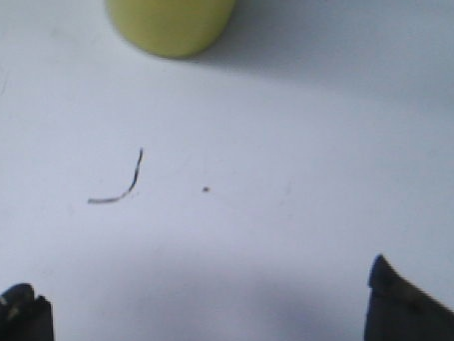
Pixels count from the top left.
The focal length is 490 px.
gripper approach offset of the cup (millimetres) = 112
the cup lateral side relative to the gripper = left
Camera frame vertical offset sign from the gripper's centerline for the cup = up
